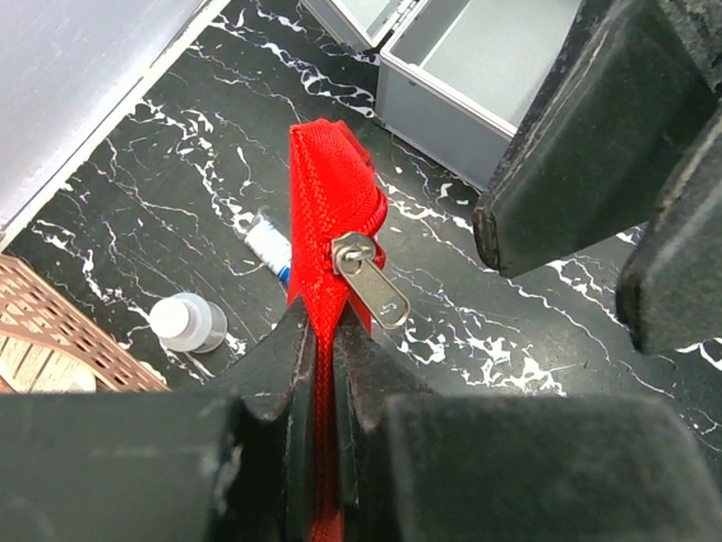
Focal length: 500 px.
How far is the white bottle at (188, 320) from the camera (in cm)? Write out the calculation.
True size ≈ 4.4 cm
Opposite edges: (188, 293), (188, 351)
Apparent size = 351 − 293 = 58 px
Distance = focal length × true size ÷ apparent size = 500 × 4.4 ÷ 58 = 37.9 cm
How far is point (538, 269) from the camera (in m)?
0.46
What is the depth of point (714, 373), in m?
0.43
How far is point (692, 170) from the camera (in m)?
0.06
